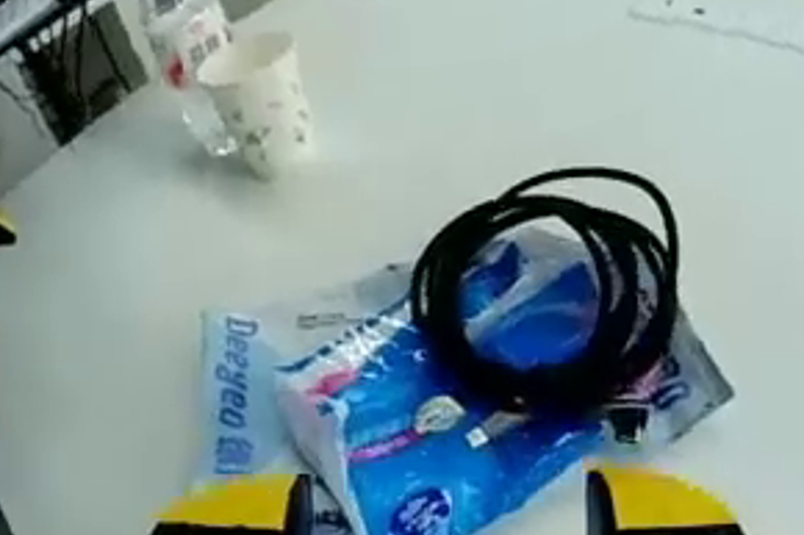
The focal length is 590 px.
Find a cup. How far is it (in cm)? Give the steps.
Position in the image: (278, 106)
Endpoints: (226, 126), (300, 82)
Size in pixels = √((300 - 226)² + (126 - 82)²) = 86 px
True size ≈ 5.5 cm
Depth = focal length × true size / size in pixels = 590 × 5.5 / 86 = 37.7 cm
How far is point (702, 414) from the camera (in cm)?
18.8
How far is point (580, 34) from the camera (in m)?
0.455
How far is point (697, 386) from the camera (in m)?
0.192
